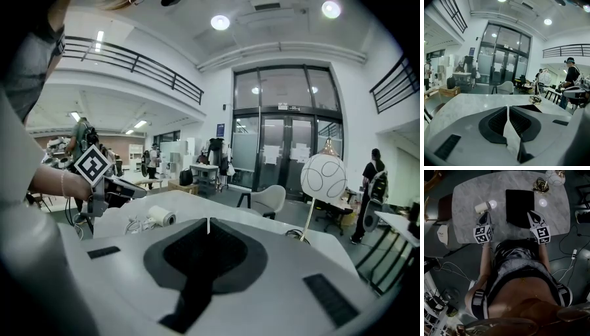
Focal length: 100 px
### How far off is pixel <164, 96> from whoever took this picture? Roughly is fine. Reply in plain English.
Roughly 2.1 metres from the viewpoint.

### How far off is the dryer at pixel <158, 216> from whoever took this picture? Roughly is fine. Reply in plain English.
Roughly 0.4 metres from the viewpoint.

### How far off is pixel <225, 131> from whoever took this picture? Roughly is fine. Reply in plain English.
Roughly 3.1 metres from the viewpoint.

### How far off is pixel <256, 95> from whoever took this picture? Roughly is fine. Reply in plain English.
Roughly 2.6 metres from the viewpoint.

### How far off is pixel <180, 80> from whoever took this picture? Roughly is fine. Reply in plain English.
Roughly 2.5 metres from the viewpoint.

